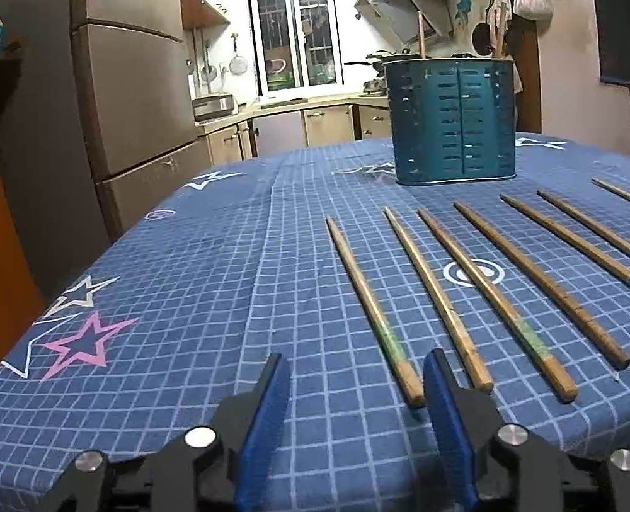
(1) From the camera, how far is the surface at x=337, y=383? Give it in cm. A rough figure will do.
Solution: 15
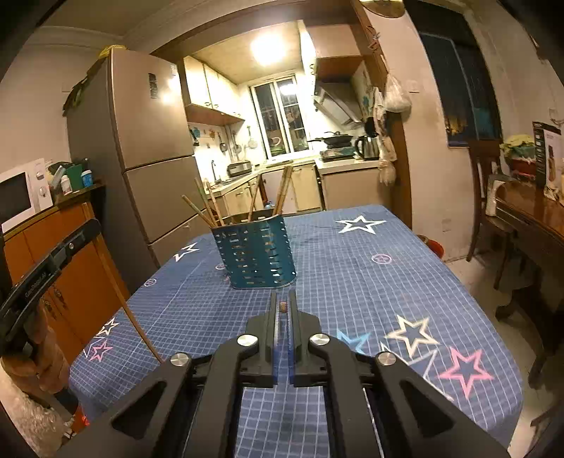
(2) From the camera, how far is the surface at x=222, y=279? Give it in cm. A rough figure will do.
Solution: 50
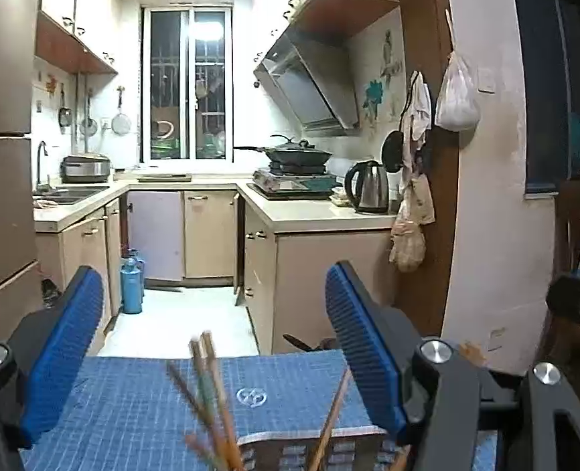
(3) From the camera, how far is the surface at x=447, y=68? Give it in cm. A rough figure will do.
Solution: 122
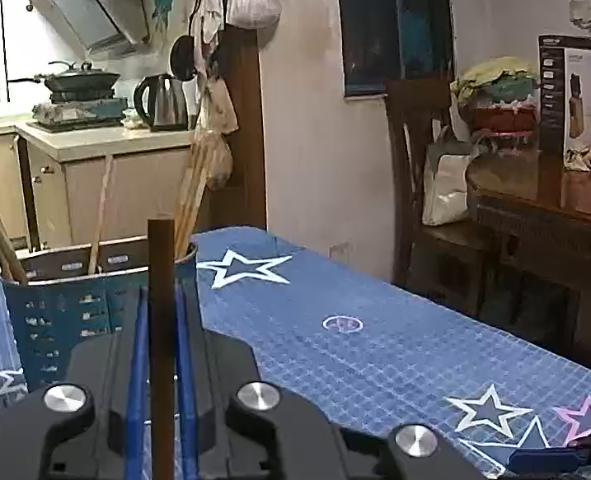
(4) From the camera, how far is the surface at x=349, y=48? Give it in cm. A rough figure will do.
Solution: 174
